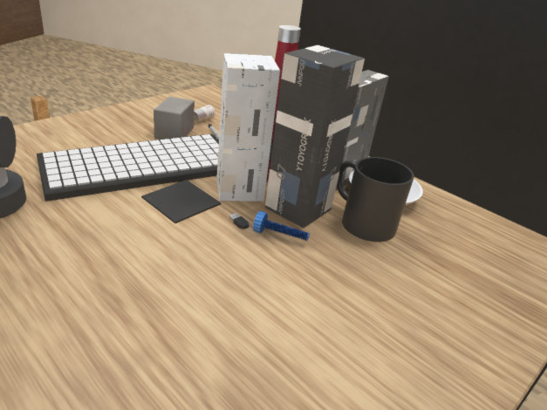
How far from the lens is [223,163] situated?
646mm

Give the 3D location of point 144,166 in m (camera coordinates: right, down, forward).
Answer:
(-0.201, -0.061, 0.707)

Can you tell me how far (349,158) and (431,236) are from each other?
0.169 metres

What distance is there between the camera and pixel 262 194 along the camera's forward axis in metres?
0.685

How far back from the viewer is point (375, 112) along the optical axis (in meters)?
0.730

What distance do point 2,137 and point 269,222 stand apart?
0.352 meters

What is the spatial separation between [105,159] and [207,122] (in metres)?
0.262

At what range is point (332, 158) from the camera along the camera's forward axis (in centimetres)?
62.3

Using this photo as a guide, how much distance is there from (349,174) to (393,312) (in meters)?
0.286

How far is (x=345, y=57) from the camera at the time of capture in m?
0.569

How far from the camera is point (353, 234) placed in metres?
0.644

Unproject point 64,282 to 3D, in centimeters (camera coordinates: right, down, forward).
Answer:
(-23.4, 8.6, 50.0)

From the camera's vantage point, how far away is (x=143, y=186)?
2.246 feet

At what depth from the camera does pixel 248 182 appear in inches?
26.36

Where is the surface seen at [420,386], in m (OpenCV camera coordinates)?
(0.139, 0.172, 0.447)

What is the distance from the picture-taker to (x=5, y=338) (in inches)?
16.84
